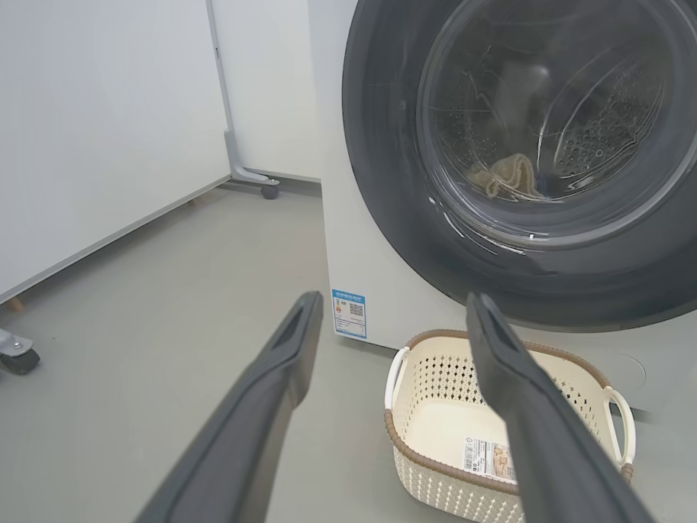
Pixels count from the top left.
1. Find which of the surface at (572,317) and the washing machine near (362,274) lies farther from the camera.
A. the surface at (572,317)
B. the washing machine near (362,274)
B
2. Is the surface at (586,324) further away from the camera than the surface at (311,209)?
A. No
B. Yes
A
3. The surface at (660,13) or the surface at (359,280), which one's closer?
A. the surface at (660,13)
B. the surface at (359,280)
A
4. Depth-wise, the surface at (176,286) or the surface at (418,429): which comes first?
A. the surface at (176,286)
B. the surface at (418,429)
B
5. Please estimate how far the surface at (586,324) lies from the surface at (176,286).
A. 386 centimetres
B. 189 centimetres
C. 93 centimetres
C
